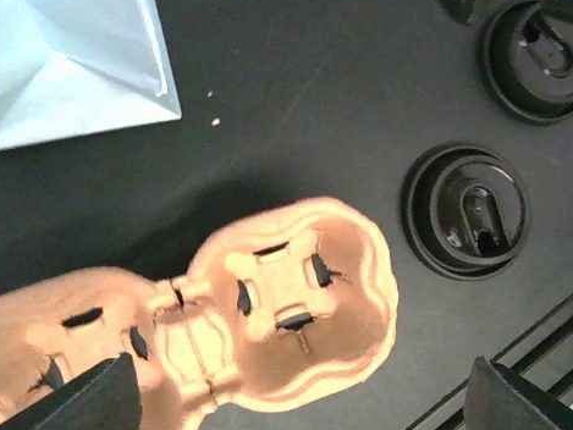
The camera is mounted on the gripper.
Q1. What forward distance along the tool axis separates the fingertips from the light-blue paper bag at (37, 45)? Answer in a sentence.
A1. The fingertips would come level with the light-blue paper bag at (37, 45) after a forward move of 14.8 cm.

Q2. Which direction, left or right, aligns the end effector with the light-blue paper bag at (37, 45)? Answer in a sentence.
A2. With respect to the fingers, the light-blue paper bag at (37, 45) is located on the left.

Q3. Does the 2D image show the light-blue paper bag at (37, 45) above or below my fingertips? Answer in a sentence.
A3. The light-blue paper bag at (37, 45) appears above the fingertips in the 2D image.

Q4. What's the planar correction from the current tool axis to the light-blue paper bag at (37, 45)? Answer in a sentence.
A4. The sideways and vertical offset from the gripper's axis to the light-blue paper bag at (37, 45) is 11.9 cm to the left and 5.0 cm up.

